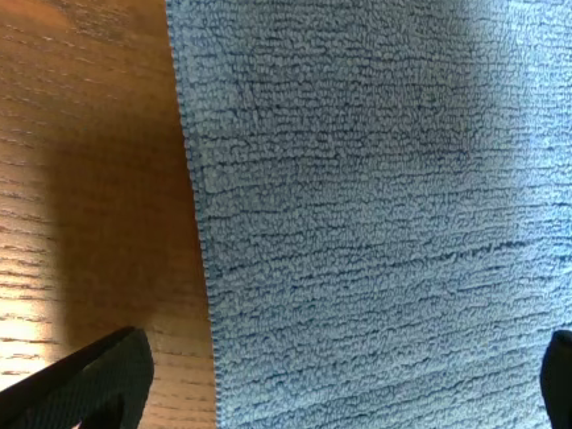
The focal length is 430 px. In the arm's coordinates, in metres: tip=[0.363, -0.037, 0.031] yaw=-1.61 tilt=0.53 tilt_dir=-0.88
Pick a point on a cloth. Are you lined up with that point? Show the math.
Cloth: at (473, 124)
Where the gripper would land: (286, 295)
Gap right in the picture ~ 0.068 m
Gap up in the picture ~ 0.054 m
Picture right, in the arm's axes = (cos(yaw), sin(yaw)) = (cos(-1.61), sin(-1.61)) = (-0.039, -0.999)
Picture up, in the arm's axes = (-sin(yaw), cos(yaw)) = (0.999, -0.039)
Move = gap right * picture right + gap up * picture up = 0.068 * (-0.039, -0.999) + 0.054 * (0.999, -0.039) = (0.051, -0.070) m
New position = tip + move = (0.363, -0.037) + (0.051, -0.070) = (0.414, -0.107) m
Distance to move = sqrt(0.051**2 + (-0.070)**2) = 0.087 m
Lined up (within 0.02 m)? 0.087 >= 0.02, so no
